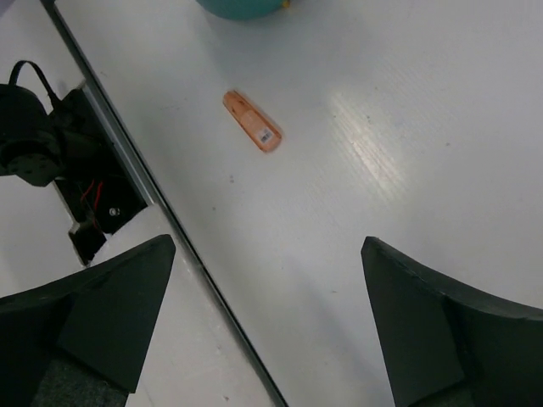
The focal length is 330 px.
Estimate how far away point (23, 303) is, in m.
0.074
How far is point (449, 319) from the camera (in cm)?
7.3
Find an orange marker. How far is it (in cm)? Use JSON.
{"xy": [257, 126], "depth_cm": 35.7}
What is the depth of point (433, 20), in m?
0.317
